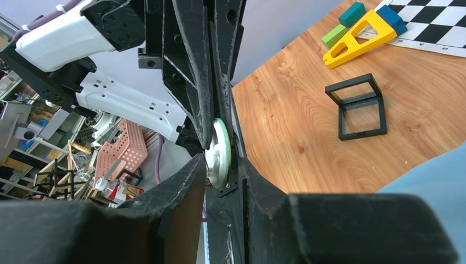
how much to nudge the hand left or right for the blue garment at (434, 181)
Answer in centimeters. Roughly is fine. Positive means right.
23
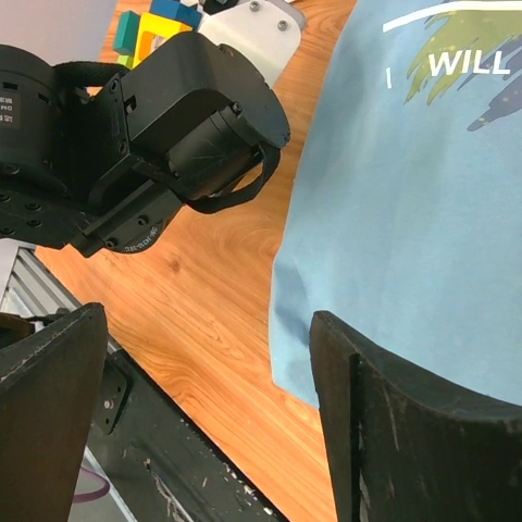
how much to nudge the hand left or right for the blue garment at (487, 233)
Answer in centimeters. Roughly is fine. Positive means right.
14
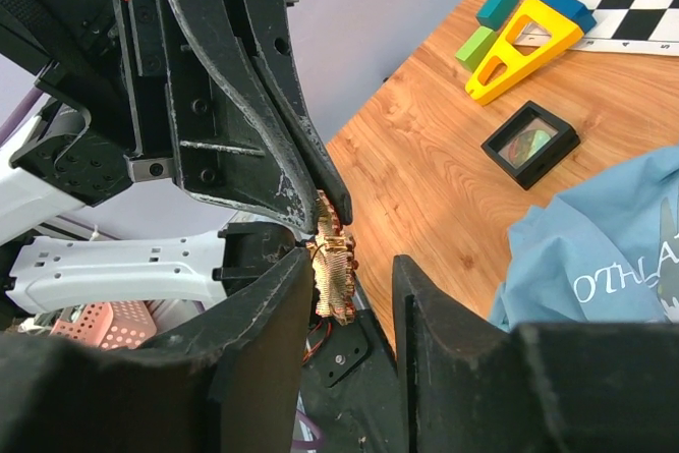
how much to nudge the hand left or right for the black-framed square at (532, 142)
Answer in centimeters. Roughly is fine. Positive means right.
17
